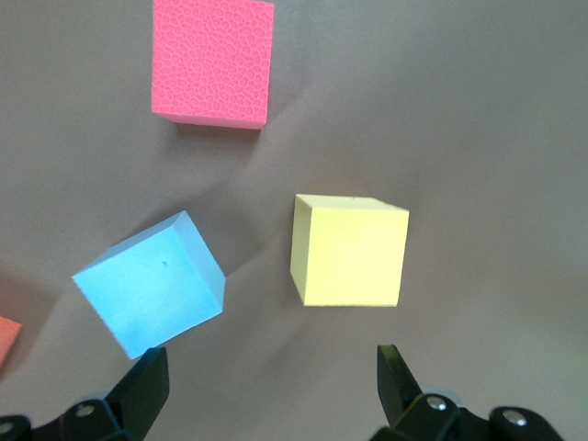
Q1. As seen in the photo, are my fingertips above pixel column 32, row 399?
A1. yep

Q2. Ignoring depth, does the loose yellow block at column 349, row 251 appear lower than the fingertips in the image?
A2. nope

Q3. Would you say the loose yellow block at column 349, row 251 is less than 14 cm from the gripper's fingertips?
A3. yep

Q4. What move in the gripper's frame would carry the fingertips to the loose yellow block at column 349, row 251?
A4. right: 4.3 cm; up: 3.7 cm; forward: 5.2 cm

